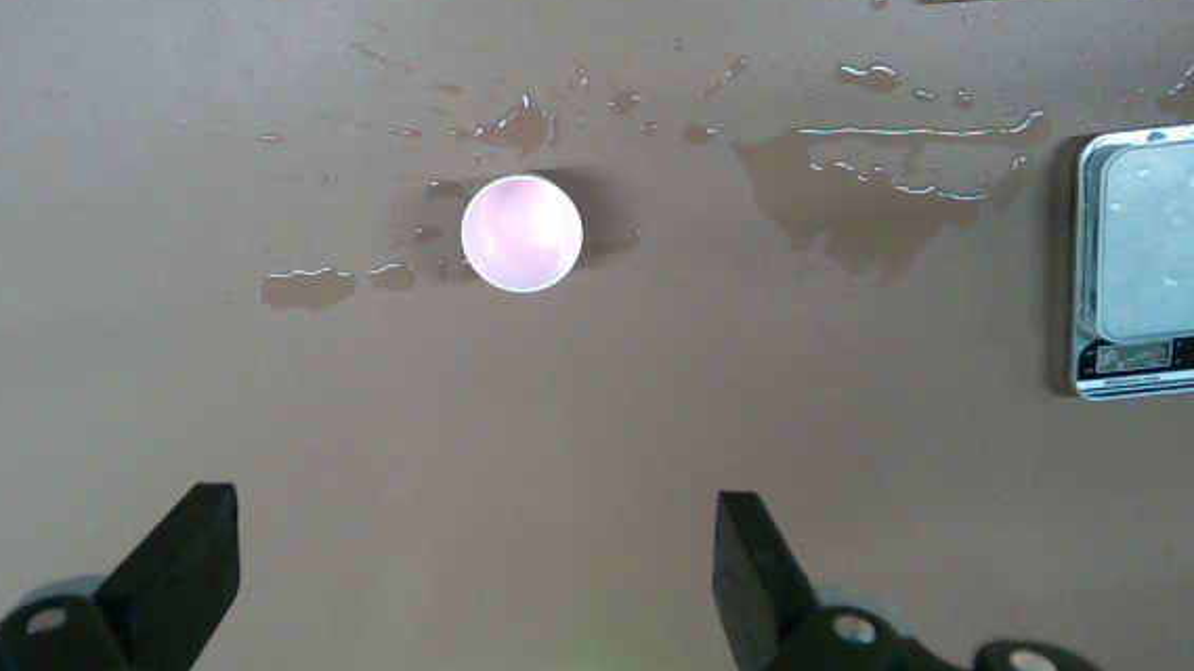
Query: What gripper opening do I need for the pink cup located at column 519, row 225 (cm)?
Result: 7.7 cm
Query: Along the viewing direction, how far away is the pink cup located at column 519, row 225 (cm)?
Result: 55.5 cm
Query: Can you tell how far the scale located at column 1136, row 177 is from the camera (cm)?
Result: 55.4 cm
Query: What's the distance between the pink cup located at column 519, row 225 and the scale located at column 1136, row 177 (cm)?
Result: 42.6 cm
